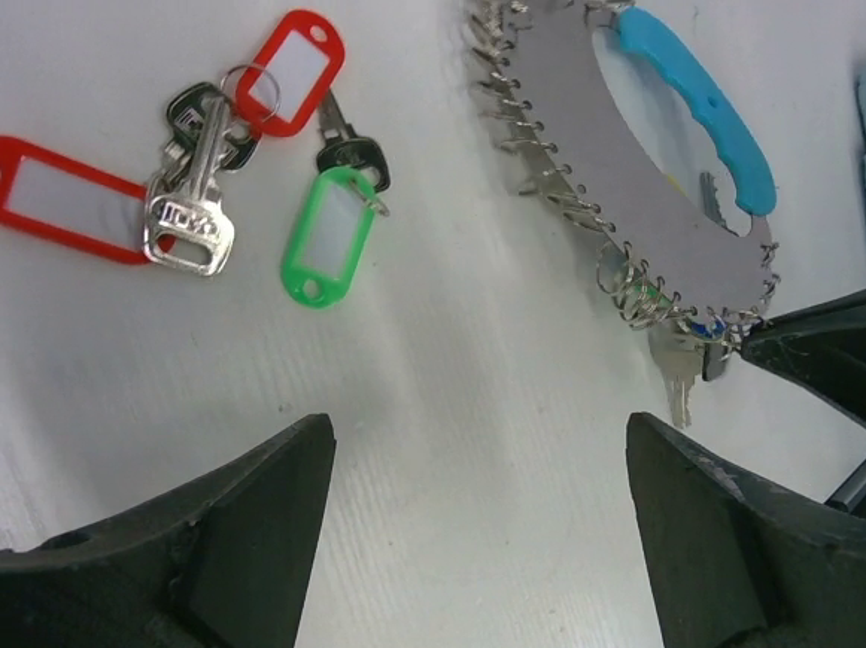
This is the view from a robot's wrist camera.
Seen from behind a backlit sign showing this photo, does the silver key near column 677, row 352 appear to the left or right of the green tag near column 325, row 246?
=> Left.
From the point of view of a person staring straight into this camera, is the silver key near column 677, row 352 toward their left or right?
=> Left.
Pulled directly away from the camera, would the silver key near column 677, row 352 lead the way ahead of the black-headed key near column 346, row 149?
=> Yes.
